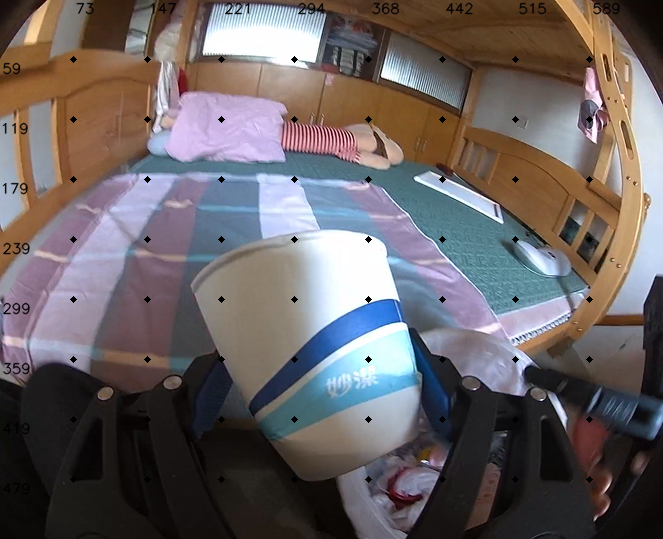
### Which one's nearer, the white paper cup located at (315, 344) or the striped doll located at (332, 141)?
The white paper cup

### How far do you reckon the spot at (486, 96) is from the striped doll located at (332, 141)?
1.314 meters

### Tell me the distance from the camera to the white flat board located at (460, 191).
1.230 meters

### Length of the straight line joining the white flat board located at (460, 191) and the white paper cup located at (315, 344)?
1.461 meters

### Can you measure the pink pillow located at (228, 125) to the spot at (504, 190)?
1.560 meters

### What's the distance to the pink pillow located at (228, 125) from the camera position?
0.883 meters

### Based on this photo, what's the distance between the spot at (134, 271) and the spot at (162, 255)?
0.062 meters

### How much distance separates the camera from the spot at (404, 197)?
0.890 meters

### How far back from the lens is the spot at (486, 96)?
1.250 meters

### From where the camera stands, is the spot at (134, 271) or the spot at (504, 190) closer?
The spot at (134, 271)

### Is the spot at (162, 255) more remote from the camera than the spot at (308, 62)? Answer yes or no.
No

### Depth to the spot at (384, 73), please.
1.284 meters

